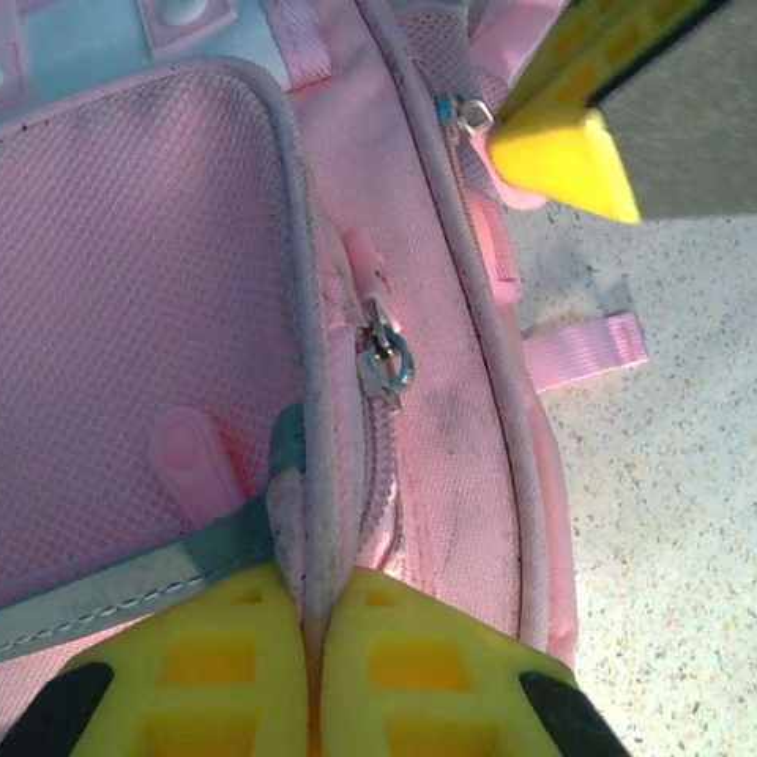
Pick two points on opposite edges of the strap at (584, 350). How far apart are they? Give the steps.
Physical span: about 2.7 cm
Edge pixels: (577, 323), (592, 376)
Apparent span = sqrt((592 - 577)^2 + (376 - 323)^2) = 55 px
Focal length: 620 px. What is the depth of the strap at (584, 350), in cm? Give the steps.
Distance from the camera = focal length * physical span / apparent span = 620 * 2.7 / 55 = 30.4 cm
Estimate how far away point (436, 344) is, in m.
0.128
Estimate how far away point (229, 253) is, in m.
0.117
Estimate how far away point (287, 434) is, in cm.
8.5
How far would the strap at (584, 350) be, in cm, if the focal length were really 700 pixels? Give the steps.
Distance from the camera = focal length * physical span / apparent span = 700 * 2.7 / 55 = 34.4 cm
